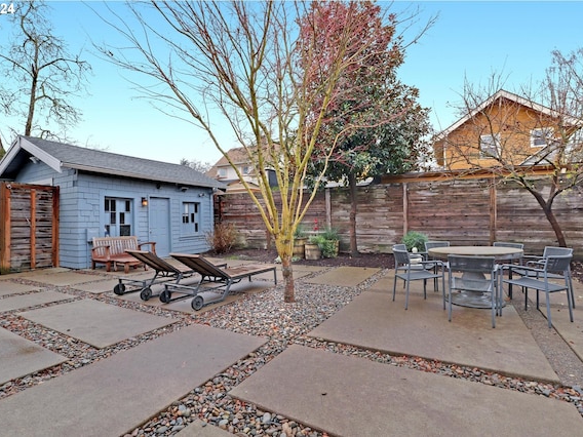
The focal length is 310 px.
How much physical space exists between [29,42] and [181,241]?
41.5 ft

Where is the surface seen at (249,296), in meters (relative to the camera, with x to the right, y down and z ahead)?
(-0.63, 1.21, 4.75)

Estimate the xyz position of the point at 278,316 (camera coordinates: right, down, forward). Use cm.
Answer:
(-15, 120, 377)

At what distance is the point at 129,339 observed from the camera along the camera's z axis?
3.17 metres

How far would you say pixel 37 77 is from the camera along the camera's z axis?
577 inches

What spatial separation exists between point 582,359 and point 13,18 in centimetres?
2068

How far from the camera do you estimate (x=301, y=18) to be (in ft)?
12.8

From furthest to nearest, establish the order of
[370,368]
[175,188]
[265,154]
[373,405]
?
[175,188], [265,154], [370,368], [373,405]

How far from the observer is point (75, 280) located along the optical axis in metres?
6.31

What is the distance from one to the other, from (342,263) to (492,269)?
4550 millimetres

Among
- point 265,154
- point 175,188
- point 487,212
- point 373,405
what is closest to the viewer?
point 373,405

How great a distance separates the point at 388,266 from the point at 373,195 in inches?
88.7

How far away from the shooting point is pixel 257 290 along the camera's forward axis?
203 inches

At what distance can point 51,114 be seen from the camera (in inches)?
599

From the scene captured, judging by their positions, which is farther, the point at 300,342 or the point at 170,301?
the point at 170,301

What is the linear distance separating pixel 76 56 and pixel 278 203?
12.7m

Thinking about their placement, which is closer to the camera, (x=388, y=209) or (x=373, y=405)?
(x=373, y=405)

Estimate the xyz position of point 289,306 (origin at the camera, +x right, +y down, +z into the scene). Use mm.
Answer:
(-16, 1195, 4192)

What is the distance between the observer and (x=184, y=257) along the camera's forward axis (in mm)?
4336

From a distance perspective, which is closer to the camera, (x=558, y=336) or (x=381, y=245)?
(x=558, y=336)

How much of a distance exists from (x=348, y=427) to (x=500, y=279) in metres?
2.80

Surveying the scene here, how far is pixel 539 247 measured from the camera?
7008 millimetres

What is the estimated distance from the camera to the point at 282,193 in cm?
430
